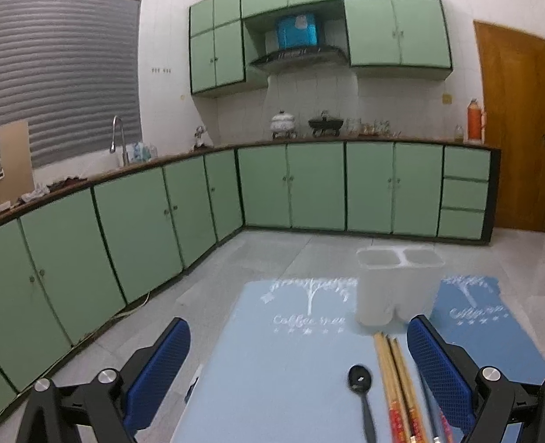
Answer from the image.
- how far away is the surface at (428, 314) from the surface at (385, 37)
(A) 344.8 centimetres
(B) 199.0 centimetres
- (B)
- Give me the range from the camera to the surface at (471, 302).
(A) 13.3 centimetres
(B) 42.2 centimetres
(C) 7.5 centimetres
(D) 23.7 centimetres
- (B)
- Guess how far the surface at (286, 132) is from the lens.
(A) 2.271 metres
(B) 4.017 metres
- (A)
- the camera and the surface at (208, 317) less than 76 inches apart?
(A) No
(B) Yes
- (B)
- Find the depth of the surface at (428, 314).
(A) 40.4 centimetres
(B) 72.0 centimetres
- (A)
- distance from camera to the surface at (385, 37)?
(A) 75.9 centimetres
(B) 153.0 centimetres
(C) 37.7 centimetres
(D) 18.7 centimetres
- (B)
